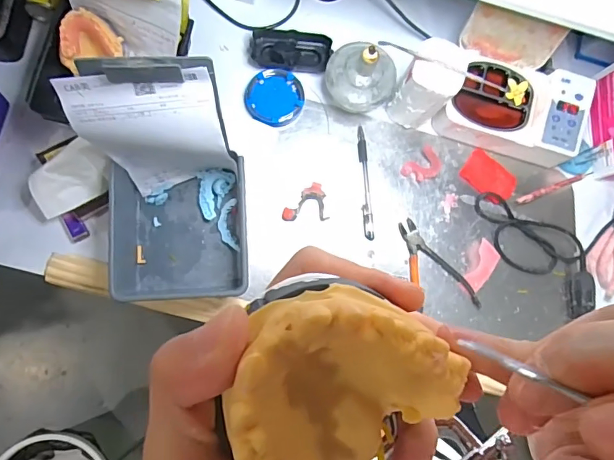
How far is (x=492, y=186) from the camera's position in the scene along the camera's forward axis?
0.638 m

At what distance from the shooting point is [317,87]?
63.1 centimetres

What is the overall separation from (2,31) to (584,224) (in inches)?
31.87

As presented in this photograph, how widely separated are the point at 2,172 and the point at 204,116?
12.62 inches

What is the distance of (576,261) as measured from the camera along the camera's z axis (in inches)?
24.87

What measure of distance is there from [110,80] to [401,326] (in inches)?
15.50

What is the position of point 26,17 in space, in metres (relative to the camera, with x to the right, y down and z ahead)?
(-0.372, -0.282, 0.597)

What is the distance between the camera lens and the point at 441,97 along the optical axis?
0.536 meters

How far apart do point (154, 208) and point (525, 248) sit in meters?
0.511

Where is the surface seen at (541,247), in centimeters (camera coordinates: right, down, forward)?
(32.9, 2.5, 63.3)

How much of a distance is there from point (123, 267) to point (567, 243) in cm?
59.9

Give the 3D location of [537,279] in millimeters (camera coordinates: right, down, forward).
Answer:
(322, 69, 628)

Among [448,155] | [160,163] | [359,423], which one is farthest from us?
[448,155]

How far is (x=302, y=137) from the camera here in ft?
2.040

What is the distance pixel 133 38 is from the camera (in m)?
0.566

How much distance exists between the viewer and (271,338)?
0.390ft

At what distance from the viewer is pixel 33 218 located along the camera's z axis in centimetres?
58.2

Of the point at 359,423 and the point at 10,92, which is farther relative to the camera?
the point at 10,92

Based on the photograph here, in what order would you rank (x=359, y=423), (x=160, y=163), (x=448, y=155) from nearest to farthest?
(x=359, y=423) → (x=160, y=163) → (x=448, y=155)

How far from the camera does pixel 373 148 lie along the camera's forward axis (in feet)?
2.059

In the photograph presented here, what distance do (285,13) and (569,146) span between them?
43.3cm

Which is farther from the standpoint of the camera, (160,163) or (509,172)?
(509,172)

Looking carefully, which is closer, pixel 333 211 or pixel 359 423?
pixel 359 423
